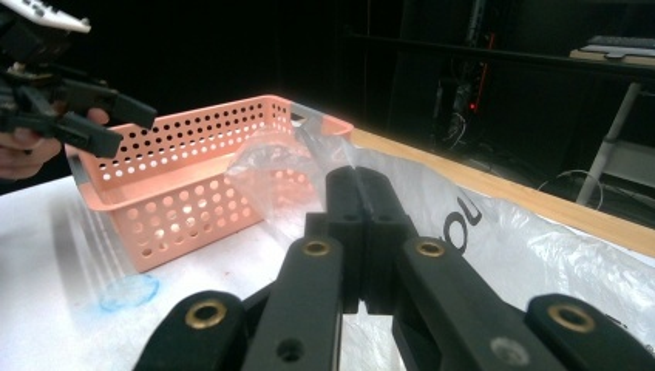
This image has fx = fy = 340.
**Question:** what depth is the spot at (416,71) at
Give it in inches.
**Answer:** about 60.6 in

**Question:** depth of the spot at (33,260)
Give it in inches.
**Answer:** about 13.3 in

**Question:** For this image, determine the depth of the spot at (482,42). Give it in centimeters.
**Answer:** about 177.8 cm

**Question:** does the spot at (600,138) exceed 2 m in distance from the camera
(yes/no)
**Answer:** no

